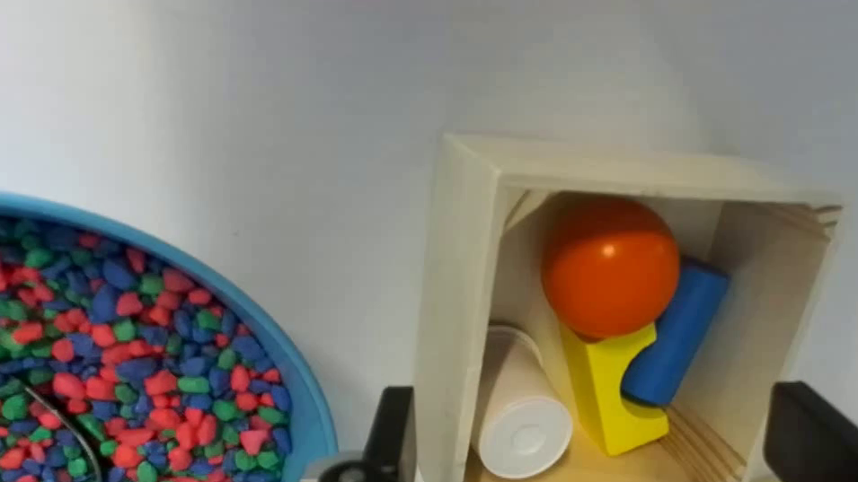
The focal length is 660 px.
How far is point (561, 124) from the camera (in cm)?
25.0
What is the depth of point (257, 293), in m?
0.246
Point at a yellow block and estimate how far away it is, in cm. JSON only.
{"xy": [624, 425], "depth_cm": 27.8}
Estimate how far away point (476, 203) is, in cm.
20.2
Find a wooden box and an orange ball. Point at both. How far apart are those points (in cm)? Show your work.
Wooden box: at (752, 223), depth ~ 25.9 cm
Orange ball: at (613, 249), depth ~ 23.1 cm
Difference in the image plane ~ 6.2 cm
Depth difference = 25.9 - 23.1 = 2.8 cm
Straight-line distance = sqrt(difference in the image plane**2 + depth difference**2) = sqrt(6.2**2 + 2.8**2) = 6.8 cm
